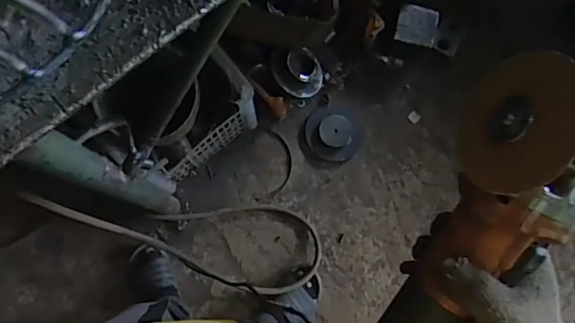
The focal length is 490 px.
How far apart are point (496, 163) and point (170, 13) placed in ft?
0.811

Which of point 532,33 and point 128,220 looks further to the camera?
point 532,33

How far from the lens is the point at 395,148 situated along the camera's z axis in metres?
1.256

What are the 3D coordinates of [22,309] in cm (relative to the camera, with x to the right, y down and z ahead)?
(-63.5, 35.6, 118.3)

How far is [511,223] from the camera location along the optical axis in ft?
1.032

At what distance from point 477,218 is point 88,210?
2.550ft

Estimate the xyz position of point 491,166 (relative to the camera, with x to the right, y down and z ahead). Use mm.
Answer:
(128, 3, 309)

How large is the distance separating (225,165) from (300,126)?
0.211 metres

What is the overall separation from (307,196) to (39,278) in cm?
68.3

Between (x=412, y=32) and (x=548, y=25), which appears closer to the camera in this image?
(x=412, y=32)

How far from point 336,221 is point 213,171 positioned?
33.0 centimetres

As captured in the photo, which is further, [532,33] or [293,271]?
[532,33]

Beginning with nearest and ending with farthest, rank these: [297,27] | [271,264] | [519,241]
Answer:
[519,241]
[297,27]
[271,264]

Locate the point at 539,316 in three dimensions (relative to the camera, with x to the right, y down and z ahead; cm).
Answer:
(16.8, 10.3, 32.8)

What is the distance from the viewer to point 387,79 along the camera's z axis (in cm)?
124.6

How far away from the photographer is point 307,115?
124.1 centimetres

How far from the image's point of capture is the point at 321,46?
1227mm

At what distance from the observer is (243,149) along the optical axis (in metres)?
1.239

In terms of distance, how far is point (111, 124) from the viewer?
663mm

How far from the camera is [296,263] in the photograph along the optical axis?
121.3cm

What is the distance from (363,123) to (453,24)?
1.154 ft

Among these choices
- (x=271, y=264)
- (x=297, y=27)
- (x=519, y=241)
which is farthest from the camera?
(x=271, y=264)

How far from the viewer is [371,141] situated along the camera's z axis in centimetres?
125.0
